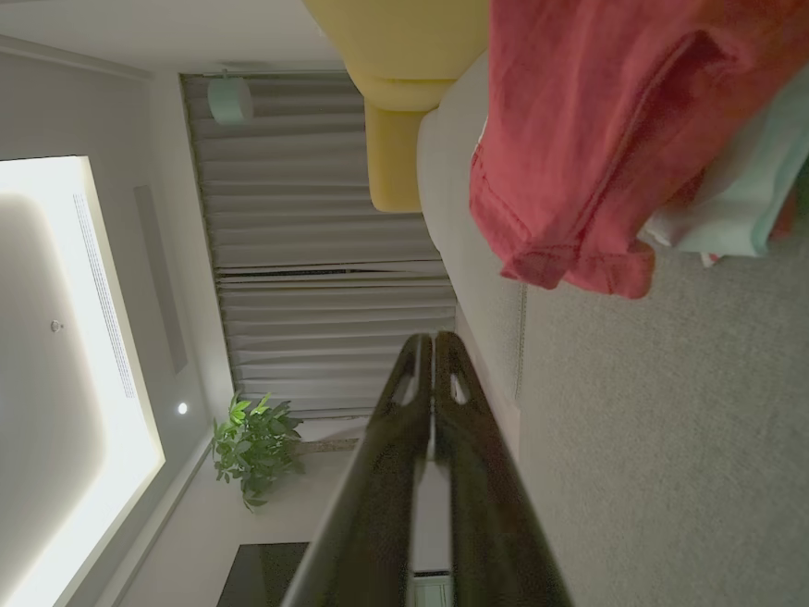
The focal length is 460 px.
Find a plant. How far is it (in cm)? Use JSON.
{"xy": [257, 437], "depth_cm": 336.5}
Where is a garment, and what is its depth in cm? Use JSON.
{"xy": [655, 34], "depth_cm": 11.2}
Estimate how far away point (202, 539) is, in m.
3.007
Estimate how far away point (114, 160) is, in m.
2.940
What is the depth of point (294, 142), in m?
3.461
